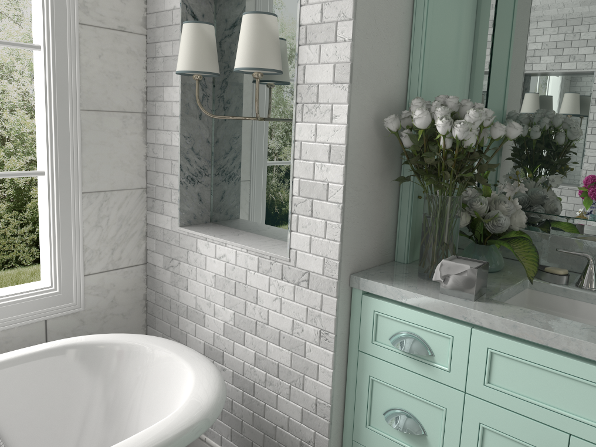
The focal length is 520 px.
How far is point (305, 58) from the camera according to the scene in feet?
5.89

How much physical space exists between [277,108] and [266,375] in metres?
1.10

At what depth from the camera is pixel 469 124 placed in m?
1.60

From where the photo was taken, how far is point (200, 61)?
2.06 m

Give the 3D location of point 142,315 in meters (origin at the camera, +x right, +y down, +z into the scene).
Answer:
(-0.79, 0.47, 2.68)

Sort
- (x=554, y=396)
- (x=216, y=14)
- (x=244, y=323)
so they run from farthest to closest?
(x=216, y=14) > (x=244, y=323) > (x=554, y=396)

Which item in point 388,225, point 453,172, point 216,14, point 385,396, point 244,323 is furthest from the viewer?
point 216,14

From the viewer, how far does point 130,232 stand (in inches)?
100

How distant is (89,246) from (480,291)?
1.71 m

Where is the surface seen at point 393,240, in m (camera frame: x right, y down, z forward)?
(0.38, 0.07, 2.06)

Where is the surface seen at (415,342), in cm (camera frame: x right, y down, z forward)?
(38, 39, 171)

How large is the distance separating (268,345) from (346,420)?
16.1 inches

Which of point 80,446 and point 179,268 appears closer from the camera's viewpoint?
point 80,446

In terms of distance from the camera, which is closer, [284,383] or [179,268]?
[284,383]

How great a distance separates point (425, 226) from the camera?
5.97 feet

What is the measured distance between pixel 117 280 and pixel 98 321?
208mm

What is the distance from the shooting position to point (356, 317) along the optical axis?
1883mm

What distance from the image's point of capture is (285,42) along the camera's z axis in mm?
2092

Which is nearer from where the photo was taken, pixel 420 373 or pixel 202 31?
pixel 420 373

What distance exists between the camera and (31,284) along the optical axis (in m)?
2.32

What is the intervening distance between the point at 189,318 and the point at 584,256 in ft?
5.46

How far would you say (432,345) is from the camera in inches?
66.5

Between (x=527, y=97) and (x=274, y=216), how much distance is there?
3.76ft
